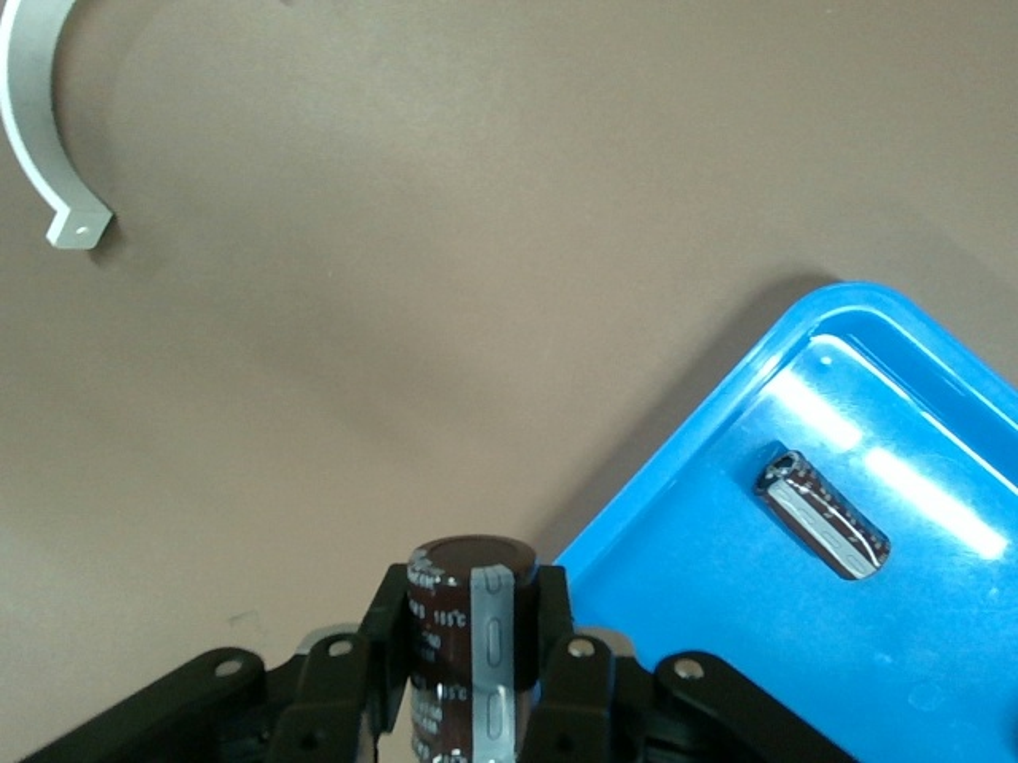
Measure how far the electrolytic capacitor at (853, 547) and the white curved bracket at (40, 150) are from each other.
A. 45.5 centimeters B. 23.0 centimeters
A. 45.5 centimeters
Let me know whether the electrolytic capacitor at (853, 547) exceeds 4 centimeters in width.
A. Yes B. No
B. No
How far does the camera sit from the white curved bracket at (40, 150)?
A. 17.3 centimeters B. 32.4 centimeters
B. 32.4 centimeters
